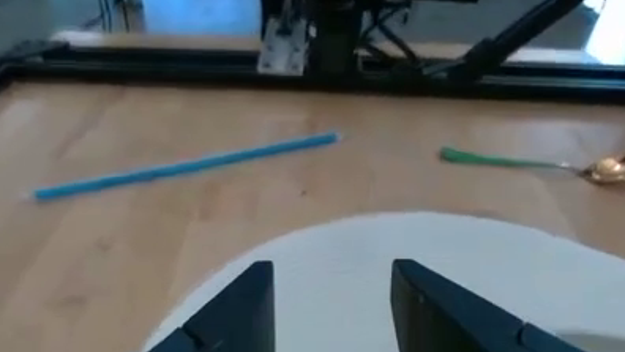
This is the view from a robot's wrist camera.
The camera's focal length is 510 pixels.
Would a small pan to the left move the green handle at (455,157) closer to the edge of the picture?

yes

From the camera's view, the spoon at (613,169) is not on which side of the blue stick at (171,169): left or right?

left

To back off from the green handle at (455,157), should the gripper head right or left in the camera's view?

left

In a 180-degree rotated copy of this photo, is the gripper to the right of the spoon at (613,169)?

yes

